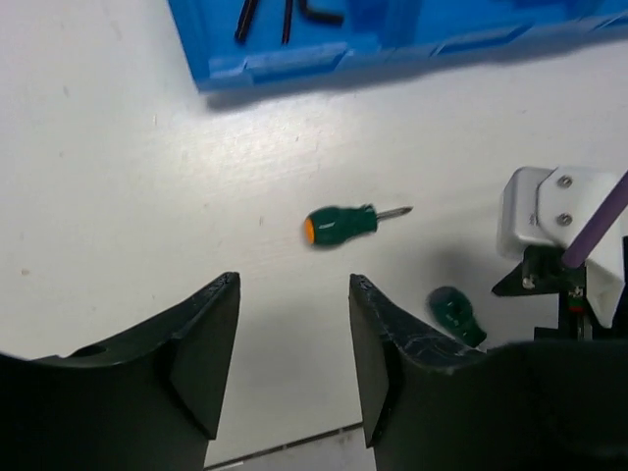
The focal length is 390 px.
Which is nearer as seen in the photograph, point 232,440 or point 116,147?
point 116,147

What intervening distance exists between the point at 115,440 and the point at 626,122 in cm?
48.3

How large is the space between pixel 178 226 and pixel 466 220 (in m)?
0.26

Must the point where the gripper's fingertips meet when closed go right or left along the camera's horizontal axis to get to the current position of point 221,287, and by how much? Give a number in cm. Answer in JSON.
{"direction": "left", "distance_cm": 2.2}

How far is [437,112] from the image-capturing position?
34.9cm

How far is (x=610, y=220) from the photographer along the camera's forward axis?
14.7 centimetres

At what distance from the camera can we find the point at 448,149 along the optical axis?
35.2 centimetres

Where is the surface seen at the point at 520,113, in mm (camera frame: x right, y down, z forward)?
(201, -118, 358)

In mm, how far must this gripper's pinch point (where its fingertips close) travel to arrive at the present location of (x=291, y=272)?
194

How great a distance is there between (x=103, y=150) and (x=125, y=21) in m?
0.11

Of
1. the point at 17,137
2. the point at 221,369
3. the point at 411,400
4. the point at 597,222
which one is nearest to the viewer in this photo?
the point at 411,400

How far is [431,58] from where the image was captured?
330 mm

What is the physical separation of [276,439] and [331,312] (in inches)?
5.00

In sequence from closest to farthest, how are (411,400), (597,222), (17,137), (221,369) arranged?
(411,400) < (221,369) < (597,222) < (17,137)

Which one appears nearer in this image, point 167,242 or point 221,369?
point 221,369

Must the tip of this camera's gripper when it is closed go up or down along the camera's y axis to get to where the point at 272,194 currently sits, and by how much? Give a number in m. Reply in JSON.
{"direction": "up", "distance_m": 0.055}

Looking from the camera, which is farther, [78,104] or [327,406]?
[327,406]

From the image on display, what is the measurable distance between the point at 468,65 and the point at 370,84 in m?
0.10

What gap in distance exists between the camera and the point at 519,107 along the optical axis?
1.173ft

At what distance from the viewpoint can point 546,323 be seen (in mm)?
373

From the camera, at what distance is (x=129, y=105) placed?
0.32 meters

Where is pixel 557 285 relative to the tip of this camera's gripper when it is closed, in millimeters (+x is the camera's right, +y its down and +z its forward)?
(123, 5, 30)

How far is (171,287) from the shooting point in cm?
33.2

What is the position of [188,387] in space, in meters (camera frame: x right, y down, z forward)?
(-0.028, 0.035, 0.090)

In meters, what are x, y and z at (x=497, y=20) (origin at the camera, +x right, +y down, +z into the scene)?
(0.149, -0.170, 0.296)

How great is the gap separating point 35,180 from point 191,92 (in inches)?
5.81

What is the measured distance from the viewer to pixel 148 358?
0.231 feet
